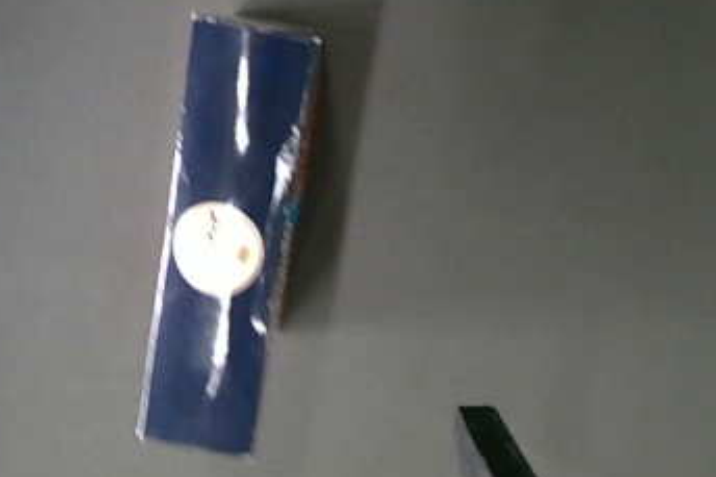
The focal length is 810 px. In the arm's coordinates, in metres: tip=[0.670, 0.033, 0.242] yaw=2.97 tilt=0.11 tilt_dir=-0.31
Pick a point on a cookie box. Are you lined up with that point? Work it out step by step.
Cookie box: pixel (229, 234)
Where the gripper would land: (270, 260)
Error right in the image: about -0.013 m
Error up in the image: about 0.010 m
Image right, in the arm's axes = (cos(yaw), sin(yaw)) = (cos(2.97), sin(2.97)) = (-0.985, 0.171)
Image up, in the arm's axes = (-sin(yaw), cos(yaw)) = (-0.171, -0.985)
Move = error right * image right + error up * image up = -0.013 * (-0.985, 0.171) + 0.010 * (-0.171, -0.985) = (0.011, -0.012) m
Goal = tip + move = (0.670, 0.033) + (0.011, -0.012) = (0.681, 0.021) m
Length of the move = sqrt(0.011^2 + (-0.012)^2) = 0.016 m
Lined up (within 0.02 m)? 0.016 < 0.02, so yes
